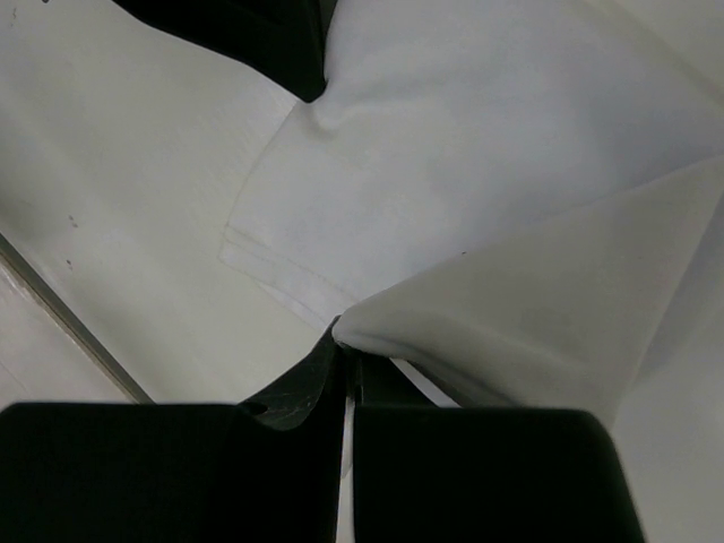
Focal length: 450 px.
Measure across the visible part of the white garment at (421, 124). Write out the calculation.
Physical span ≈ 17.6 cm
Edges: (237, 205), (624, 36)
Apparent span = sqrt((624 - 237)^2 + (205 - 36)^2) = 422 px
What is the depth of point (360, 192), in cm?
19.9
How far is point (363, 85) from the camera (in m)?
0.179
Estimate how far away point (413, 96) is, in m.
0.174
